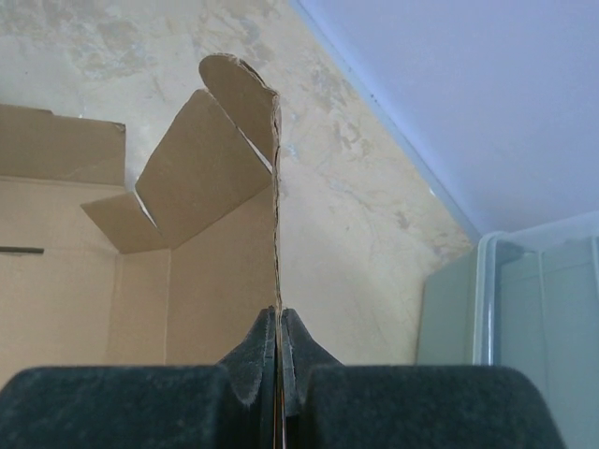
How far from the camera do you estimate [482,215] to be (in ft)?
1.774

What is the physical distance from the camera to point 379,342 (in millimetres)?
435

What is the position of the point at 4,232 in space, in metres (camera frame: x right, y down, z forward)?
(-0.249, 0.007, 0.330)

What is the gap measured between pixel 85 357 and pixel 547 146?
0.498m

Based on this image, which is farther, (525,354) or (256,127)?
(525,354)

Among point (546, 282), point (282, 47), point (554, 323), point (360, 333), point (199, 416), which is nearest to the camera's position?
point (199, 416)

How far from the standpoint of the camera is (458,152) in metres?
0.528

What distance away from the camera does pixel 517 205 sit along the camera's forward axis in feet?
1.653

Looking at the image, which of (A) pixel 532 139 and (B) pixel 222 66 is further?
(A) pixel 532 139

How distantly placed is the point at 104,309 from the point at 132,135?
0.183 metres

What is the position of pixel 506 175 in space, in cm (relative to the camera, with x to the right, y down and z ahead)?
(24.9, -5.9, 49.6)

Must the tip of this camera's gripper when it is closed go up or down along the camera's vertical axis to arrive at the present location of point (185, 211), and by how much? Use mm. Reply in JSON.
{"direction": "up", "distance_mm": 37}

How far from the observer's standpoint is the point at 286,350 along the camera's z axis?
9.6 cm

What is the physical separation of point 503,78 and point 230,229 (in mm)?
369

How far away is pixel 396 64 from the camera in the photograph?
53.3cm

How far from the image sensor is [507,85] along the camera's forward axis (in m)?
0.447

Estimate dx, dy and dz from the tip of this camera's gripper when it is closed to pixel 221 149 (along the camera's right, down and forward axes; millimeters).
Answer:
(-33, -66, 59)

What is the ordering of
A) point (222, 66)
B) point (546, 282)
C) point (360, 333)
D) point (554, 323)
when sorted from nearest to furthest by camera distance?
point (222, 66), point (554, 323), point (546, 282), point (360, 333)

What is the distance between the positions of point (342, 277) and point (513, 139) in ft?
0.827

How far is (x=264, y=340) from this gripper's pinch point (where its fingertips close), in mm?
45

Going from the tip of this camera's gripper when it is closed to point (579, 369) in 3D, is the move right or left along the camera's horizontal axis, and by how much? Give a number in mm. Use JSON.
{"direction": "right", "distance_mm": 194}

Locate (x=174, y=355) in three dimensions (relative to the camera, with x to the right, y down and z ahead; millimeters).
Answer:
(-97, 102, 309)

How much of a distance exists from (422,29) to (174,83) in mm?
297

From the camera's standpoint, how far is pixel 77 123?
340 millimetres

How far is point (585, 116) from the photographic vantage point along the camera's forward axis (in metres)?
0.409

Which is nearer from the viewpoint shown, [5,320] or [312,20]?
[5,320]

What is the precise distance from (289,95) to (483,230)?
1.006 feet
